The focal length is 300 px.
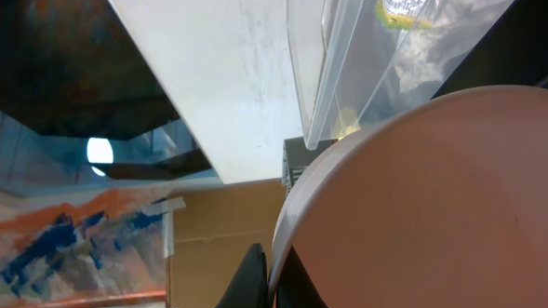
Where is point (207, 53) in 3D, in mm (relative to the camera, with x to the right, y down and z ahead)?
(-131, -195, 585)

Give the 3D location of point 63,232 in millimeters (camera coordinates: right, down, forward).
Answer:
(-919, 342, 1278)

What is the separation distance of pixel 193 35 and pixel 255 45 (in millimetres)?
115

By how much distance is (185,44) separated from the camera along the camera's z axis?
557mm

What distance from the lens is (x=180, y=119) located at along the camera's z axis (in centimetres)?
85.9

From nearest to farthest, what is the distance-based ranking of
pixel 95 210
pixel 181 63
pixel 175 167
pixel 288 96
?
pixel 181 63 → pixel 288 96 → pixel 175 167 → pixel 95 210

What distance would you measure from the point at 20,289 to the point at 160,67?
124.2 cm

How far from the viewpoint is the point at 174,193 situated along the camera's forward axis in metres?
1.322

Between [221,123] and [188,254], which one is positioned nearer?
[221,123]

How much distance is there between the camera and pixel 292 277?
0.072 m

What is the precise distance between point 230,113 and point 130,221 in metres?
0.817

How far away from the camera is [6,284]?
1.200 meters

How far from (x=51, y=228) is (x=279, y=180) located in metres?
1.023

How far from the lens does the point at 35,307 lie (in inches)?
46.30

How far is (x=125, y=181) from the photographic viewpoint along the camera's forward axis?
1345 mm

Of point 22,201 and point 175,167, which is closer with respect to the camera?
point 175,167

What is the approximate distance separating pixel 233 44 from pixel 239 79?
10.8 cm

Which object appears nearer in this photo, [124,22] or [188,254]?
[124,22]

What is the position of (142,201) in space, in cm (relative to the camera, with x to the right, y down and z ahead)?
(-58.2, 21.1, 131.6)

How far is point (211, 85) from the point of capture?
0.676 metres

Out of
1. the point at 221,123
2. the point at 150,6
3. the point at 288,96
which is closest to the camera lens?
the point at 150,6

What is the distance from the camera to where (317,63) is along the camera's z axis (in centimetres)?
64.7

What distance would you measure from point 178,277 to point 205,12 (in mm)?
1061
